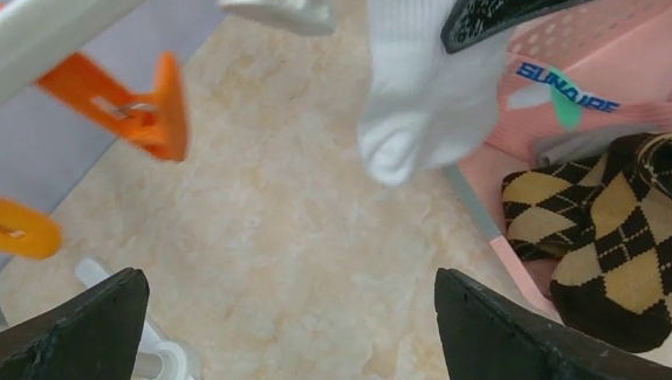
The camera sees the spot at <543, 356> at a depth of 8.8 centimetres.
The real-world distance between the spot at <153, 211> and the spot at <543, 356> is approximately 57.6 centimetres.
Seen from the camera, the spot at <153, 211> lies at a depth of 60.3 centimetres.
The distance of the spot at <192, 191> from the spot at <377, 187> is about 22.6 centimetres.
